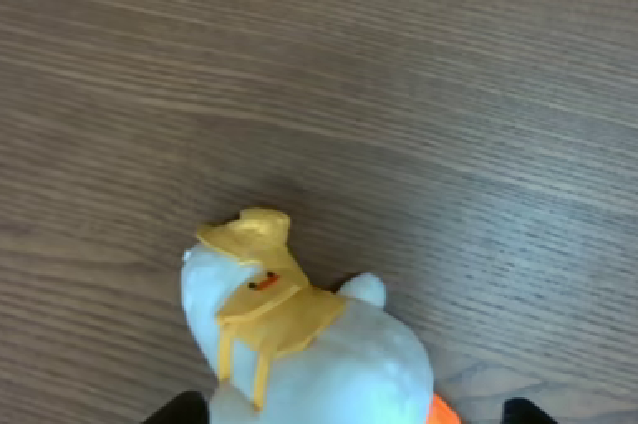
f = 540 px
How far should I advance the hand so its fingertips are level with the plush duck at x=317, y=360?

8.9 cm

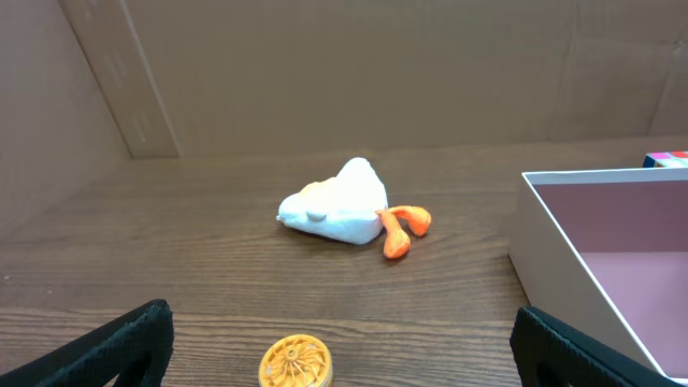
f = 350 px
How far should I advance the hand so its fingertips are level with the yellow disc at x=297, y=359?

9.9 cm

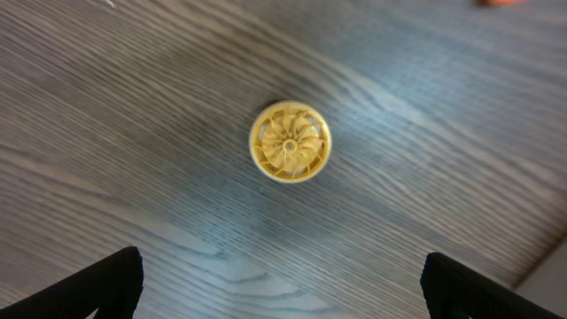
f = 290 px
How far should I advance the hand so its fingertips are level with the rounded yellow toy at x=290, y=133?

9.5 cm

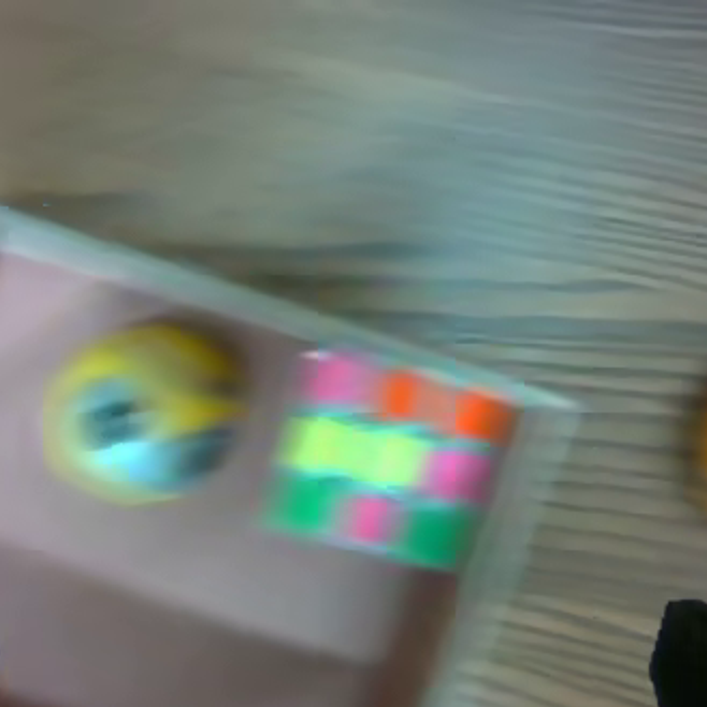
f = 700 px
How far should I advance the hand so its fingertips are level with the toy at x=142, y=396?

12.3 cm

